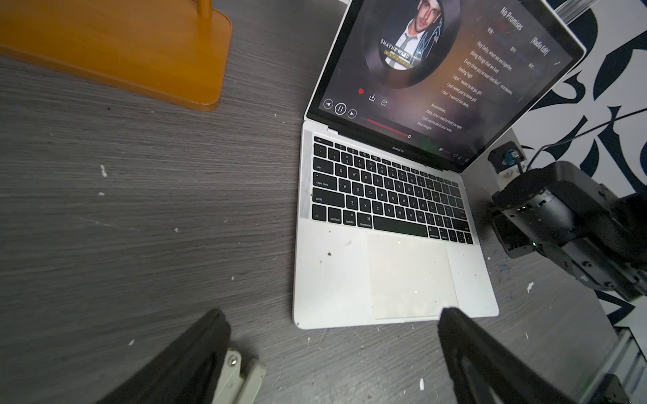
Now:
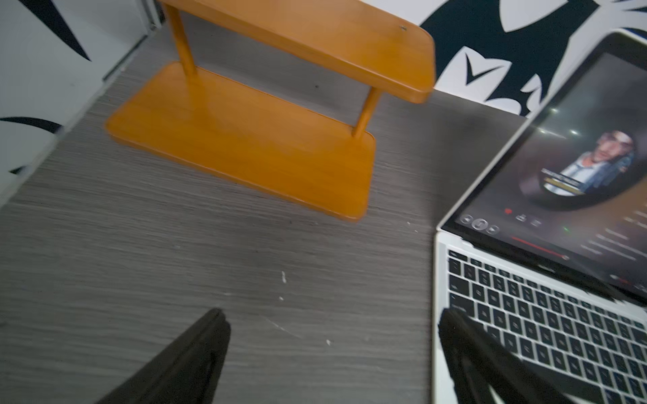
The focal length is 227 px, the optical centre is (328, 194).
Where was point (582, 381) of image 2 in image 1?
[414, 225]
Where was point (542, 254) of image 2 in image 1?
[392, 135]
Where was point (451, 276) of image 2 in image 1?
[316, 158]
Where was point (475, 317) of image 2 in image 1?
[337, 191]
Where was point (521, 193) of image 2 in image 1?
[368, 70]
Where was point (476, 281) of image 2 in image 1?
[339, 161]
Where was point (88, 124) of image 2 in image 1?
out of view
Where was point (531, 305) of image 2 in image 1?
[384, 177]
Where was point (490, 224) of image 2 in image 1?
[349, 107]
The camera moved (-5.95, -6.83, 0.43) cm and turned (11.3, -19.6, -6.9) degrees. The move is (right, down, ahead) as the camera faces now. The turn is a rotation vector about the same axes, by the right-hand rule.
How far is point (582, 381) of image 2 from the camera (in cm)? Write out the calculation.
In image 1: (414, 225)
Lens distortion: small, but non-square pixels can throw off triangulation
Depth ≈ 23.4 cm
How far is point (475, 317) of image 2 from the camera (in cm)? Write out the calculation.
In image 1: (337, 191)
Lens distortion: small, but non-square pixels can throw off triangulation
Depth ≈ 23.8 cm
